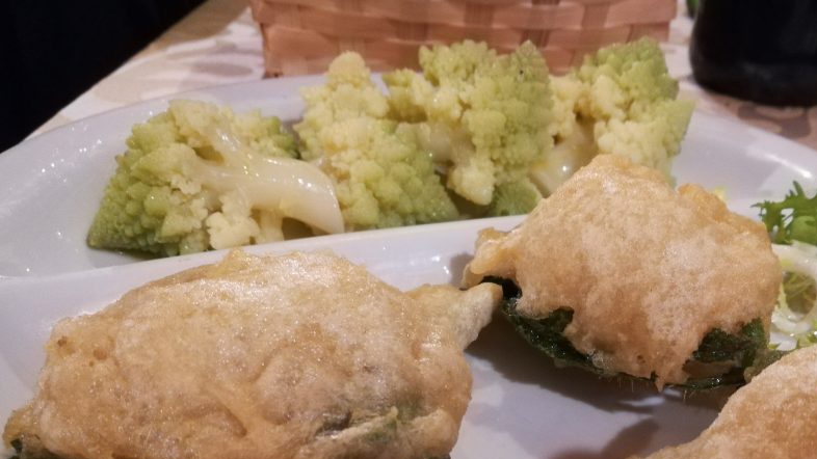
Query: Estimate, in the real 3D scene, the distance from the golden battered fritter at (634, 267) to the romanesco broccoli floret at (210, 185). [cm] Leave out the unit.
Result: 11.8
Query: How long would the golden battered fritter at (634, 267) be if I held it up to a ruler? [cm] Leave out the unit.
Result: 7.2
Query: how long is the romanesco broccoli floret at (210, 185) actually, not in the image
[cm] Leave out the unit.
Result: 5.9
